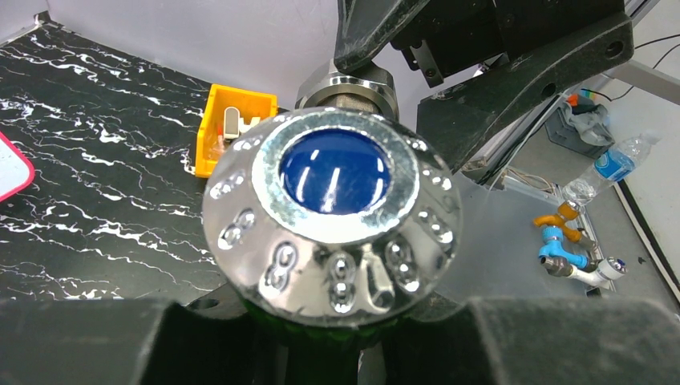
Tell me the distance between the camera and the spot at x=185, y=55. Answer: From the lens, the spot at x=185, y=55 is about 29.8 inches away.
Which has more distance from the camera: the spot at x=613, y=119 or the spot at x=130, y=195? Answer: Measured from the camera, the farther of the spot at x=130, y=195 and the spot at x=613, y=119 is the spot at x=613, y=119.
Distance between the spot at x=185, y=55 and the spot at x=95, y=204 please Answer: The distance of the spot at x=185, y=55 from the spot at x=95, y=204 is about 16.1 inches.
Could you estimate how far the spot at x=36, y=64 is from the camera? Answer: The range from the camera to the spot at x=36, y=64 is 25.4 inches.
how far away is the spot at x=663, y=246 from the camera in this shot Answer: The depth of the spot at x=663, y=246 is 82.2 inches.
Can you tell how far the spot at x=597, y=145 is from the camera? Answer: Looking through the camera, the spot at x=597, y=145 is about 100.9 inches away.
